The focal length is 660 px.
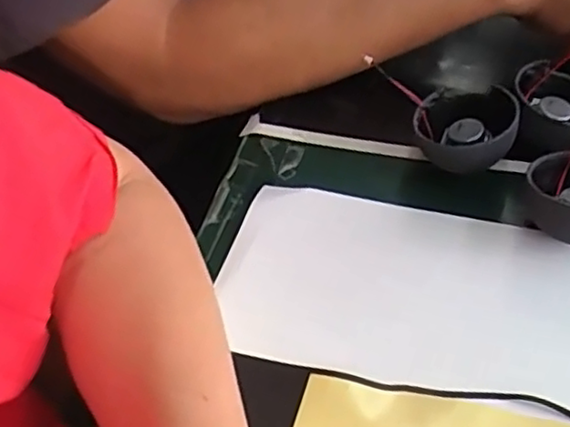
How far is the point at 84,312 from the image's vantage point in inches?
11.69

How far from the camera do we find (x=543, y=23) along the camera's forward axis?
1.462 feet

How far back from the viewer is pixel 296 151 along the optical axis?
1.441 feet

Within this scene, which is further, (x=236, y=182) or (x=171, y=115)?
(x=171, y=115)

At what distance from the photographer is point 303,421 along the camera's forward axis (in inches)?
11.81

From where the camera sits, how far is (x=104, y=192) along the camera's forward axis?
30.8 centimetres

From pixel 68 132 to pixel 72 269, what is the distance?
0.06 metres

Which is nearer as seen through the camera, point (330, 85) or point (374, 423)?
point (374, 423)

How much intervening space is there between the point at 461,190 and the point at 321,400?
0.538 feet

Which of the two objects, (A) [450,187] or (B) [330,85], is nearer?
(A) [450,187]

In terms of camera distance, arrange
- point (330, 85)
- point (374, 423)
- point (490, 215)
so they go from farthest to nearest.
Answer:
point (330, 85) > point (490, 215) > point (374, 423)

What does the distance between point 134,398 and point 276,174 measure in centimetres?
19.5

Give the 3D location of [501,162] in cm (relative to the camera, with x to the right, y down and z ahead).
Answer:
(13.7, -3.2, 41.3)

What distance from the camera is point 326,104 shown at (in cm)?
45.2

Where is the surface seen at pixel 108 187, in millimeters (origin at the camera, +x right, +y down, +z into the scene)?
(-80, -12, 310)

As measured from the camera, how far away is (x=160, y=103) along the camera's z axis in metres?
0.46

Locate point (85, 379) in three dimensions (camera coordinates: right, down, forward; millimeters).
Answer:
(-87, 73, 290)

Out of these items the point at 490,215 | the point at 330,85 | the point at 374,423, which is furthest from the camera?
the point at 330,85

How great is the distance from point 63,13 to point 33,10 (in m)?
0.02

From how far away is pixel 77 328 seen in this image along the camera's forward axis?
0.30 meters

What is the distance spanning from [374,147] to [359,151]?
10 millimetres

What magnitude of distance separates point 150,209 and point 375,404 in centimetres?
14.2

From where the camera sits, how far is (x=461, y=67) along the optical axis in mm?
486
